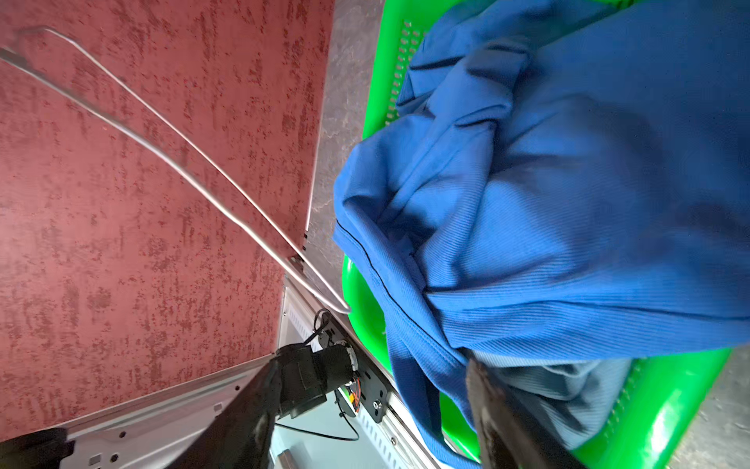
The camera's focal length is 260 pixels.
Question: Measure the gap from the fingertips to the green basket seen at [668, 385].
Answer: approximately 14.0 centimetres

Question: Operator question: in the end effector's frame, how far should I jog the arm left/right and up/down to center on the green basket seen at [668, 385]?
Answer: right 13.6 centimetres; down 2.6 centimetres

